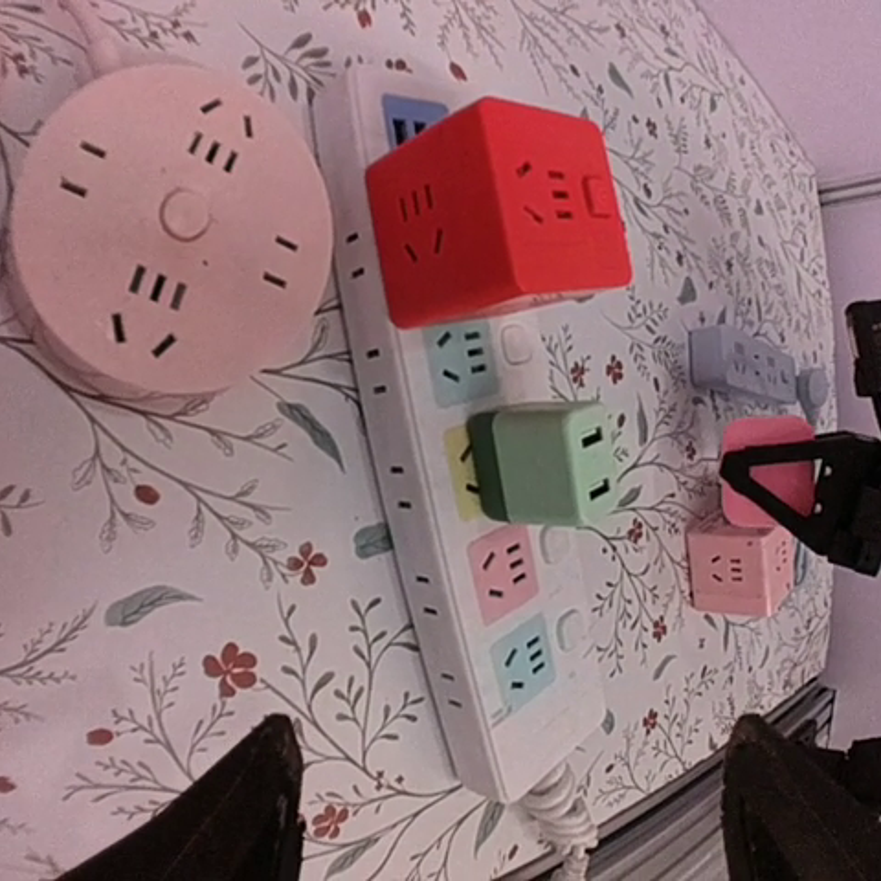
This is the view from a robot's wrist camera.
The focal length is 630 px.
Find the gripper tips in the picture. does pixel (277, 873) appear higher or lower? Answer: Lower.
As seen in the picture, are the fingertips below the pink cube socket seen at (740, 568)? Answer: Yes.
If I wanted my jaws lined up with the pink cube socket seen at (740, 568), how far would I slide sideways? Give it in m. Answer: Right: 0.148 m.
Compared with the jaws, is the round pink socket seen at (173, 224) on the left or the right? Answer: Left.
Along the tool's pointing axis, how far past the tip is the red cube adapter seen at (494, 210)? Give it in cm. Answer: About 11.0 cm.
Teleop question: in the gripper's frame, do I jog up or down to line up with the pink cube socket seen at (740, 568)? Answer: Down.
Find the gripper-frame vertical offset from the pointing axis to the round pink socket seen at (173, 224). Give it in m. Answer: Up: 0.076 m.
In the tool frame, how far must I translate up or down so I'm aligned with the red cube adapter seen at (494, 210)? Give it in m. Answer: Up: 0.073 m.
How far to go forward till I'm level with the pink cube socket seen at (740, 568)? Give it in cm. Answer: About 25.0 cm.
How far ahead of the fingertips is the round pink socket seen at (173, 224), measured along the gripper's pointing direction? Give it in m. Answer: About 0.095 m.
